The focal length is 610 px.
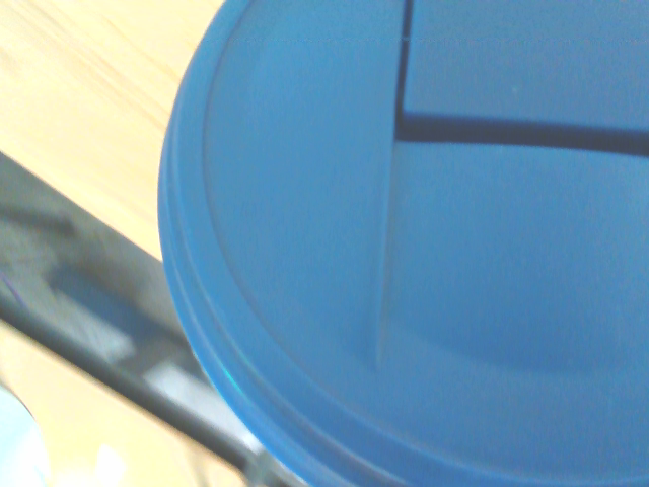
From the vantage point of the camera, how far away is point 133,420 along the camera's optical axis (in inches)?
18.82

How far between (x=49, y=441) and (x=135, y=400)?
0.070 meters

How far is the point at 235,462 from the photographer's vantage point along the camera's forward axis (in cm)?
49.4

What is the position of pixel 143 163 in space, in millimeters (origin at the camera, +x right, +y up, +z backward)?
(-109, 44, -369)

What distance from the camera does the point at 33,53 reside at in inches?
14.49

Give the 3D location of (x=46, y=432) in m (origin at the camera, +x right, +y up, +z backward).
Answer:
(-0.214, -0.149, -0.475)

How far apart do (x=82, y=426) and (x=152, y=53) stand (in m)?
0.289

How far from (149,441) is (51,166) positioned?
0.229 meters

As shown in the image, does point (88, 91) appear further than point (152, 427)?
No

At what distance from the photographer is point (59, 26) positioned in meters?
0.368

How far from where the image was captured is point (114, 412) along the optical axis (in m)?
0.476

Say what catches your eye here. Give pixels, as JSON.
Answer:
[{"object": "blue lid", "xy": [426, 254]}]

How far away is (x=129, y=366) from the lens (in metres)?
0.476

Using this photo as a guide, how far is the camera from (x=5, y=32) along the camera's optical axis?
0.368 m

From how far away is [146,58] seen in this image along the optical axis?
14.53 inches

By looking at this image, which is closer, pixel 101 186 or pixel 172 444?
pixel 101 186

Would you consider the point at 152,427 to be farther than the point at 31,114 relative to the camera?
Yes
